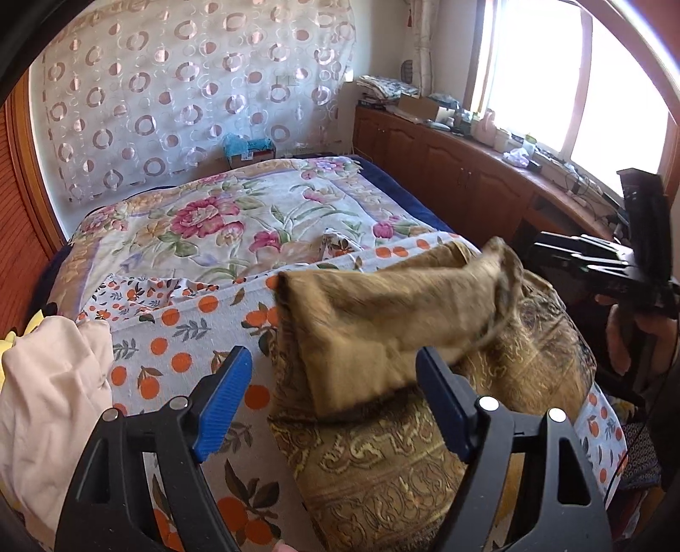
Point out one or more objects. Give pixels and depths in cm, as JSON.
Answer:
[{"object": "gold cloth", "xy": [383, 323], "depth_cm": 14.8}, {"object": "orange-print sheet", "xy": [183, 336], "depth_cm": 20.5}]

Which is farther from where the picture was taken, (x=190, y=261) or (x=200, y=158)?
(x=200, y=158)

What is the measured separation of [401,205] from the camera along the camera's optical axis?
98.2cm

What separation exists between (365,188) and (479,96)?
49.57 inches

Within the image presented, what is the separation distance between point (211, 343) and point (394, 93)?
1886 mm

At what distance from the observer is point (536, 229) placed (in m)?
0.927

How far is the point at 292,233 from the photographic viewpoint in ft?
2.563

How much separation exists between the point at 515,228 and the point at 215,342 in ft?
4.332

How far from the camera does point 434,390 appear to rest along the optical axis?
0.085 metres

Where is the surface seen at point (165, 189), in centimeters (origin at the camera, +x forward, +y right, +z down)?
(96.8, -76.1, -43.7)

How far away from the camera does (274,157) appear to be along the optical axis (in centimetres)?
154.2

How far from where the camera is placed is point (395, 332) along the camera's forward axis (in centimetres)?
14.9

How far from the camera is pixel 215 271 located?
64.2cm

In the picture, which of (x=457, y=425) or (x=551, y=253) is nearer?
(x=457, y=425)

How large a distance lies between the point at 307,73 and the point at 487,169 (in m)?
1.333

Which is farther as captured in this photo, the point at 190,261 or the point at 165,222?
the point at 165,222

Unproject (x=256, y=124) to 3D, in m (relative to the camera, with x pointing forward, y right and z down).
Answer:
(1.527, -0.529, -1.121)

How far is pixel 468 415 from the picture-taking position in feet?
0.209
